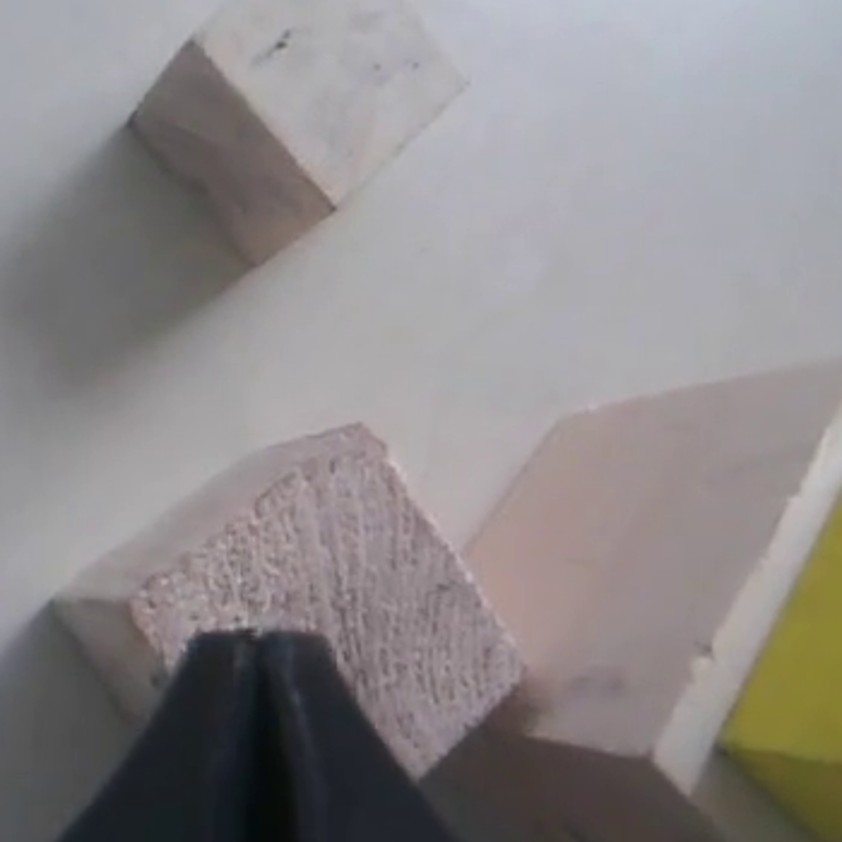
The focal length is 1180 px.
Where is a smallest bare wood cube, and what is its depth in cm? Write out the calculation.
Pixel: (316, 73)
Edge pixels: (195, 184), (402, 1)
Size in the image = √((402 − 195)² + (184 − 1)²) = 276 px
Real size ≈ 5.0 cm
Depth = focal length × real size / size in the image = 1180 × 5.0 / 276 = 21.4 cm
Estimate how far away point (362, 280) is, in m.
0.246
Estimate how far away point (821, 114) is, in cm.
30.5
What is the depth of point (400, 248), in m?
0.251
